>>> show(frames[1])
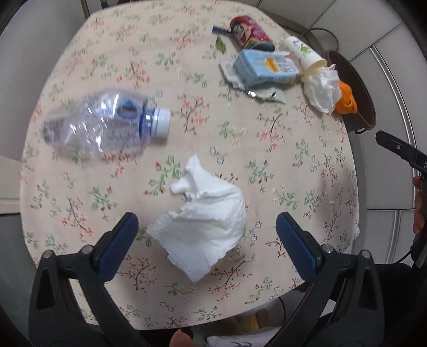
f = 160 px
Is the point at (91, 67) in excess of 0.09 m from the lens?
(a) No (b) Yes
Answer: (b) Yes
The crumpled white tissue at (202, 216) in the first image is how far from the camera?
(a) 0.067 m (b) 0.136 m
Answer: (b) 0.136 m
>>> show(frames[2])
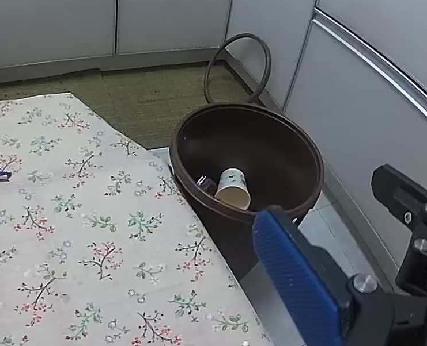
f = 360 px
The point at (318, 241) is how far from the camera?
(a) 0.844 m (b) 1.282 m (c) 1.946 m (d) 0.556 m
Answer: (a) 0.844 m
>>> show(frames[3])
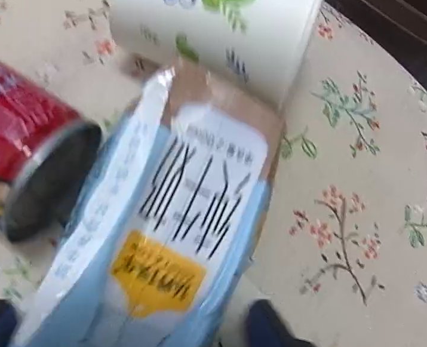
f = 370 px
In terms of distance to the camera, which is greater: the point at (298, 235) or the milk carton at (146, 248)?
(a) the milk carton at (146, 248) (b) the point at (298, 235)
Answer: (b) the point at (298, 235)
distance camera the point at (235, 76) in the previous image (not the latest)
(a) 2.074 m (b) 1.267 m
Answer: (b) 1.267 m
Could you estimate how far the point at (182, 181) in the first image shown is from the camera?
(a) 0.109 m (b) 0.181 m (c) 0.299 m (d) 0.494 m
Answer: (b) 0.181 m
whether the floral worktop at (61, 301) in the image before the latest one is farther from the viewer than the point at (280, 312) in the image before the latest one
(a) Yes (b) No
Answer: (b) No
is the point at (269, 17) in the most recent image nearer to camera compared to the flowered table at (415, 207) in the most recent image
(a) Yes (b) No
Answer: (a) Yes
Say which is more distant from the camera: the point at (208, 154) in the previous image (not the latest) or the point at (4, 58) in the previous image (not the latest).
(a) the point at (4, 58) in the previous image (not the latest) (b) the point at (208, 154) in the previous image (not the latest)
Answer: (a) the point at (4, 58) in the previous image (not the latest)
